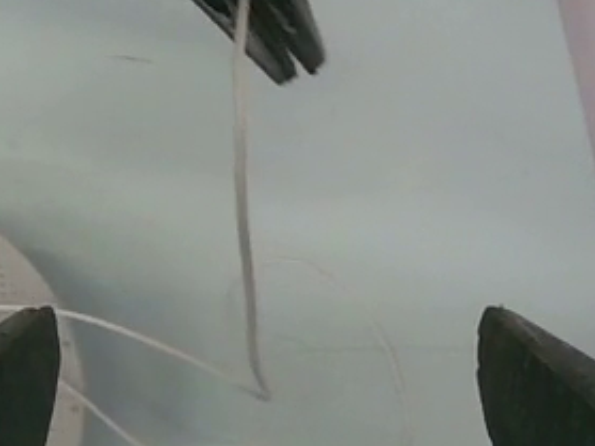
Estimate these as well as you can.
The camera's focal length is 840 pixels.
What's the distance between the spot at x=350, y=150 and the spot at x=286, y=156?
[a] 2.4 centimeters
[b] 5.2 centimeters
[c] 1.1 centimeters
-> [b] 5.2 centimeters
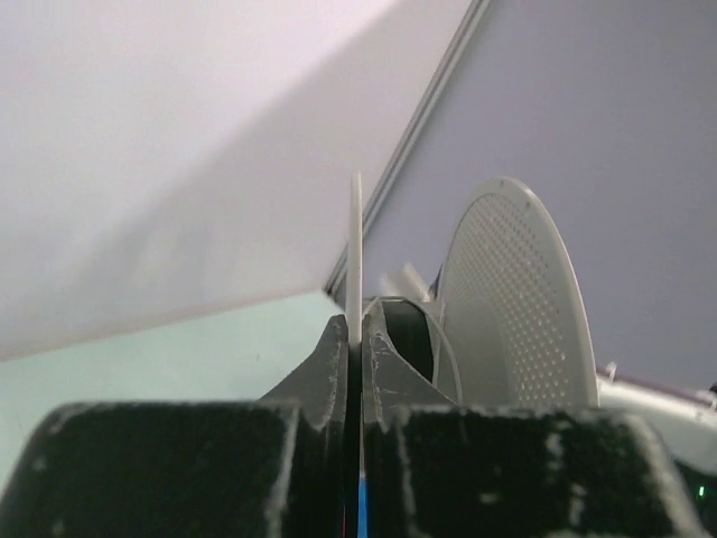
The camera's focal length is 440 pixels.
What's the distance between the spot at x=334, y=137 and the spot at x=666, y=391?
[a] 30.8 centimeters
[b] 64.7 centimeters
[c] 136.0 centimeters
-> [b] 64.7 centimeters
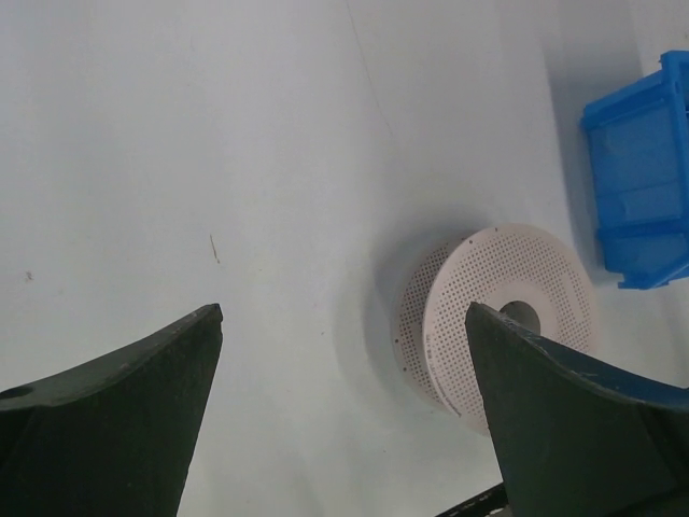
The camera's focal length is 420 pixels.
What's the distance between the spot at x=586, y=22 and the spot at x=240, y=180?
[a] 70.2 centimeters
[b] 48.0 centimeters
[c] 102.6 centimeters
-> [b] 48.0 centimeters
